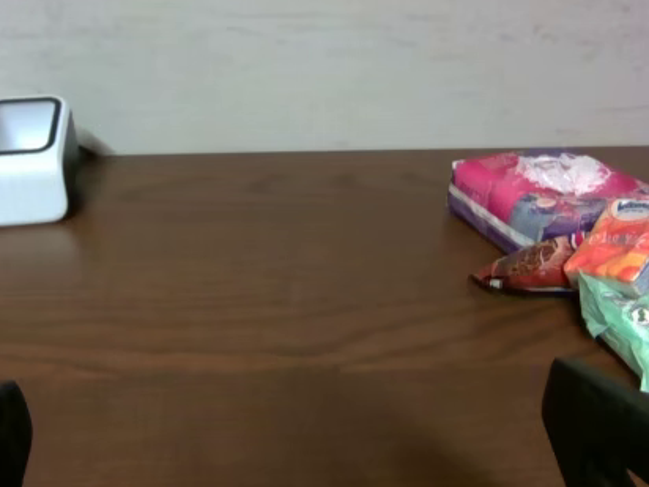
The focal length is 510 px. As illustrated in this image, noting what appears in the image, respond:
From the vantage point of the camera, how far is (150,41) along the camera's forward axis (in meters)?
0.528

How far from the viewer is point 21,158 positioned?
42.6 centimetres

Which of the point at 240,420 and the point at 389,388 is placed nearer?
the point at 240,420

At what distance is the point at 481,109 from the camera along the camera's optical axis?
61.8 cm

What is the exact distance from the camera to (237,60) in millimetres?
550

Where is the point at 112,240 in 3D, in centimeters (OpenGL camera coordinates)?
(-18.9, 0.3, -43.9)

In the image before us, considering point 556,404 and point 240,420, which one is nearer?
point 556,404

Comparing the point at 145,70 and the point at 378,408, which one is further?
the point at 145,70

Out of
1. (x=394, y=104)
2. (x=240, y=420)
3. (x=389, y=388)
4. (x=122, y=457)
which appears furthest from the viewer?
(x=394, y=104)

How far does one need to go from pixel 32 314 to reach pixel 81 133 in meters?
0.293

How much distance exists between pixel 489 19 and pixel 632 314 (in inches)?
14.37

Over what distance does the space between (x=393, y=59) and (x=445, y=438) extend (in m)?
0.420

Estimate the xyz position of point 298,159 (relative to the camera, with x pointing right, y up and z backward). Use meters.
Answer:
(-0.032, 0.098, -0.595)

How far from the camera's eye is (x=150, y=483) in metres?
0.255

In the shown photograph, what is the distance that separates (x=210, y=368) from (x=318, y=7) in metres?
0.396

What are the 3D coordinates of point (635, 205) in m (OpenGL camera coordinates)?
(0.221, 0.028, -0.387)

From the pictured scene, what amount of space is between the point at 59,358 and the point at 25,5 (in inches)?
15.33

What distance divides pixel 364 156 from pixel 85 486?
457 millimetres

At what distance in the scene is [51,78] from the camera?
0.532 m

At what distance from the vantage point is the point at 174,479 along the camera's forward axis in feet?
0.847

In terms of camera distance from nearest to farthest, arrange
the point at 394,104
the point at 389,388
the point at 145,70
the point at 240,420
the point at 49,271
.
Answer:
the point at 240,420, the point at 389,388, the point at 49,271, the point at 145,70, the point at 394,104

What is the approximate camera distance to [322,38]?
1.805ft

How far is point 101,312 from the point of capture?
359 mm
